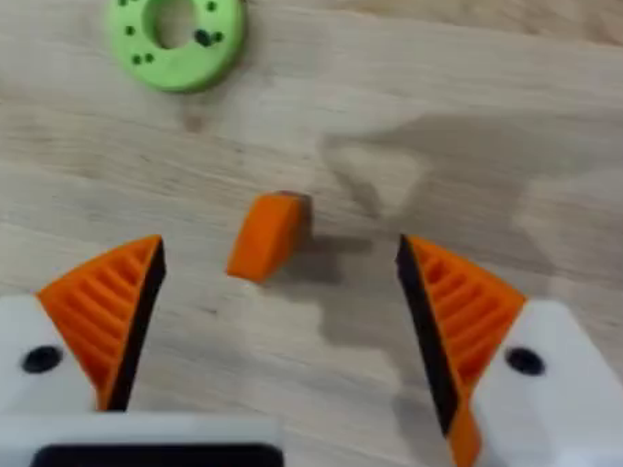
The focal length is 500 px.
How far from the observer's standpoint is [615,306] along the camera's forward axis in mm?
317

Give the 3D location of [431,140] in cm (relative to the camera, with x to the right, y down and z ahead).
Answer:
(7.5, -5.8, 31.8)

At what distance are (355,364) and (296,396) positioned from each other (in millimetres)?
48

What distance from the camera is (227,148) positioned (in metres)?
0.336

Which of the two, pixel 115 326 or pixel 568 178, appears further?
pixel 568 178

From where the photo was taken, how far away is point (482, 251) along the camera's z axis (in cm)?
32.3

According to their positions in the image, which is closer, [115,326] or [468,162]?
[115,326]

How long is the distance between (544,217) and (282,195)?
16.0 centimetres

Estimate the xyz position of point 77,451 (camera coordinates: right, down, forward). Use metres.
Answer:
(-0.050, 0.047, 0.105)

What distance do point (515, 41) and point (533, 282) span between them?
0.147 metres

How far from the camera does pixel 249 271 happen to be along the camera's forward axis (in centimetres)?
25.1

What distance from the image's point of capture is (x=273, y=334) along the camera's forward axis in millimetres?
349

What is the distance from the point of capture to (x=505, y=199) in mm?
317

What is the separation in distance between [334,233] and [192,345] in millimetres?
132

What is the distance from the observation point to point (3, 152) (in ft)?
1.181

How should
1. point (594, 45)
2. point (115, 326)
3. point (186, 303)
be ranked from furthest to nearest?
point (186, 303)
point (594, 45)
point (115, 326)

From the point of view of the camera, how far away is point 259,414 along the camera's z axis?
0.359 metres

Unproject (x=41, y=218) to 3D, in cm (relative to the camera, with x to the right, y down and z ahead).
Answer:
(-20.2, -1.1, 36.3)

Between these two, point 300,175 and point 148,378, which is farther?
point 148,378

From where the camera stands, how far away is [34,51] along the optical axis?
13.64 inches

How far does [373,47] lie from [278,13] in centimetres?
6.5

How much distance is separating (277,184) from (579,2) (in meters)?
0.208

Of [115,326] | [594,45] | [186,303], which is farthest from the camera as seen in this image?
[186,303]
